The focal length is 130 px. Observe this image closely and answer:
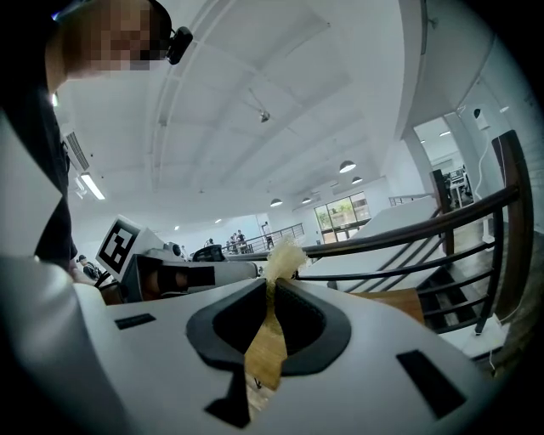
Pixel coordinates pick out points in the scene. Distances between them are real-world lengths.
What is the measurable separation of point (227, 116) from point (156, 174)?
244.6 cm

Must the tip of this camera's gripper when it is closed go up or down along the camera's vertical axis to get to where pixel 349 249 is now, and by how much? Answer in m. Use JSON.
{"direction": "down", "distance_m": 0.140}

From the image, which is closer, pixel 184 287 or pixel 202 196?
pixel 184 287

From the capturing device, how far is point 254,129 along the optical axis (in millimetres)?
2919

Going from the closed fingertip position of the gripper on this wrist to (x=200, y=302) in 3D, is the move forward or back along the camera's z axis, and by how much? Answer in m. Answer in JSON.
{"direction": "back", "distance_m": 0.044}

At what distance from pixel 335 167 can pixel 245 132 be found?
469.2 cm

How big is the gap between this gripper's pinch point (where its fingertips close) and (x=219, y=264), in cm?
5.7

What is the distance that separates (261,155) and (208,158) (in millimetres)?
1701

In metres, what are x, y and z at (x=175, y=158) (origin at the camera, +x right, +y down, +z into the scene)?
(-2.561, -1.573, 2.838)

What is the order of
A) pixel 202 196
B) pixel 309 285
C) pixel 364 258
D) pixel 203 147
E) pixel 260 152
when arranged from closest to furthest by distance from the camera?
pixel 309 285
pixel 364 258
pixel 203 147
pixel 260 152
pixel 202 196

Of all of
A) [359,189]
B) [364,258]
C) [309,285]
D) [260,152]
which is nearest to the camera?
[309,285]

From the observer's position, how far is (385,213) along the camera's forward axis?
1.563 m

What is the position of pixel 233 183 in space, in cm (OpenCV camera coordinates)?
(-159.7, -141.4, 537.9)

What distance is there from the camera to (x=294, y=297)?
0.082 m

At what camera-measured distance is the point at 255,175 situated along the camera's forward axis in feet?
17.100

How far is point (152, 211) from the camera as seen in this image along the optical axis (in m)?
3.506

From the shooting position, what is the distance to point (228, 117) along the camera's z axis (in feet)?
7.663

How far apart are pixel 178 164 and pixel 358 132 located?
596.6 centimetres

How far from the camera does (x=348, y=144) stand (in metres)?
4.115

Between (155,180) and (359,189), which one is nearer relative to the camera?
(155,180)

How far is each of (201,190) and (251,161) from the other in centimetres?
225.5

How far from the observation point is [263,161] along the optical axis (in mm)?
4389

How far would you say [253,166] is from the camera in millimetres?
4549

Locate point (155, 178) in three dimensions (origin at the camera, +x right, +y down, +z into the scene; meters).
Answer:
(-3.288, -1.083, 2.893)

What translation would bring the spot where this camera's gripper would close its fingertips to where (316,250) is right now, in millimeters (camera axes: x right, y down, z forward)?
(319, 174, 707)

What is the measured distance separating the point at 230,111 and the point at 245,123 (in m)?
0.505
